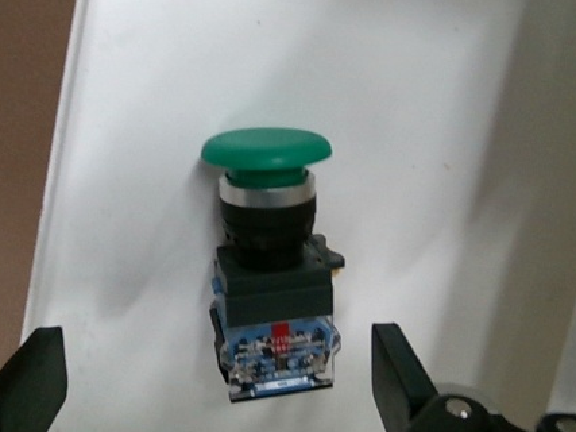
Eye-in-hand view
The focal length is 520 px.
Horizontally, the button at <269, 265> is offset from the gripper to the right.
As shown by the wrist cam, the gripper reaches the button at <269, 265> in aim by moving up.
